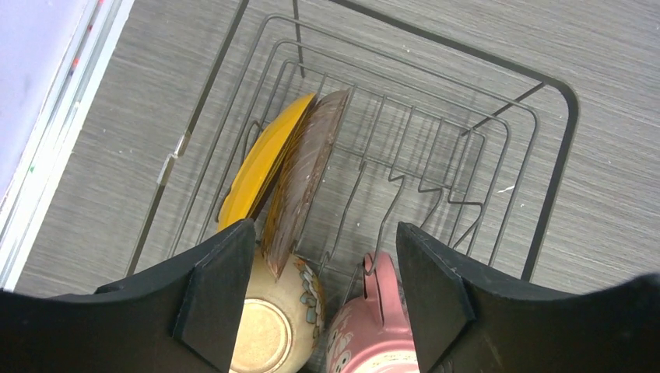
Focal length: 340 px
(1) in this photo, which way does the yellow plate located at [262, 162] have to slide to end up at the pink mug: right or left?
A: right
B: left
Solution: A
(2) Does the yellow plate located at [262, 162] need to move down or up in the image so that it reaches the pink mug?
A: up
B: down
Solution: B
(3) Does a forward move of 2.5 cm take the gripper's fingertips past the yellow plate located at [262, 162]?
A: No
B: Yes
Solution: A
